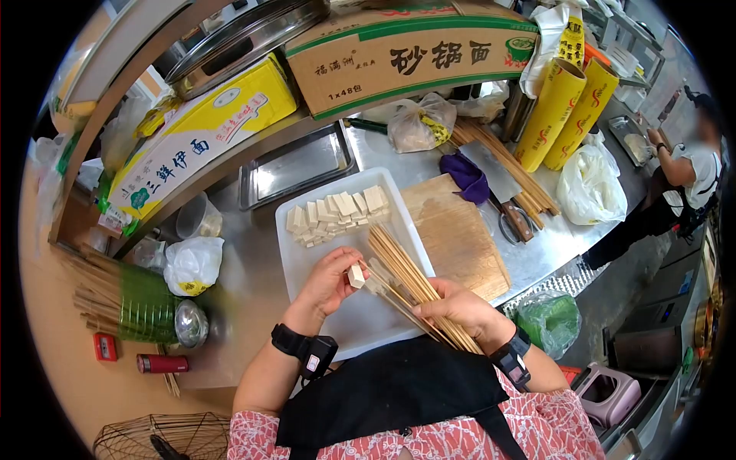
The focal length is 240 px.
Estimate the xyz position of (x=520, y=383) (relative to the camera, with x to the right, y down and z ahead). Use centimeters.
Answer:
(18.8, 19.3, 22.1)

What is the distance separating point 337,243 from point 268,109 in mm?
346

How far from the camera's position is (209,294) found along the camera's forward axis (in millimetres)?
597

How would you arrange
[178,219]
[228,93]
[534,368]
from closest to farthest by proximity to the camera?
1. [534,368]
2. [228,93]
3. [178,219]

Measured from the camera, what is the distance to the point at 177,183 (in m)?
0.358

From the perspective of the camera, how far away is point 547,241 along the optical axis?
53.4cm

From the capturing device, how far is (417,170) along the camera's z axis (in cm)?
67.0

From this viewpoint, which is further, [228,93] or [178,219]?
[178,219]

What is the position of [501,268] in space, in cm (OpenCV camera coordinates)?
(29.0, 7.8, 49.7)

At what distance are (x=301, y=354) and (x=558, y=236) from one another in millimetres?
693

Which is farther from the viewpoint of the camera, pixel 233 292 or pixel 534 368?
pixel 233 292

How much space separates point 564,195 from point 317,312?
723 millimetres

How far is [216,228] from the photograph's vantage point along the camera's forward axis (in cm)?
64.5

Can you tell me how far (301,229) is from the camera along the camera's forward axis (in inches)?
19.70

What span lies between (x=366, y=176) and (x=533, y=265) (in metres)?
0.478

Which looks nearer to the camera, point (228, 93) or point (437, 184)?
point (228, 93)

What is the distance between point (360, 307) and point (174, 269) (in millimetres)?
518

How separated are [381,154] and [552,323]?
4.207 feet

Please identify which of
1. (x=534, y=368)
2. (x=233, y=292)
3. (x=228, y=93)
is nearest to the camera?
(x=534, y=368)

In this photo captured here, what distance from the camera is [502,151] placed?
0.609m

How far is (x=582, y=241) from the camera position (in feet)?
1.684

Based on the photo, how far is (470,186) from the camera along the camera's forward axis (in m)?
0.546

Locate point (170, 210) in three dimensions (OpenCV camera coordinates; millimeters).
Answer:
(-545, -68, 439)
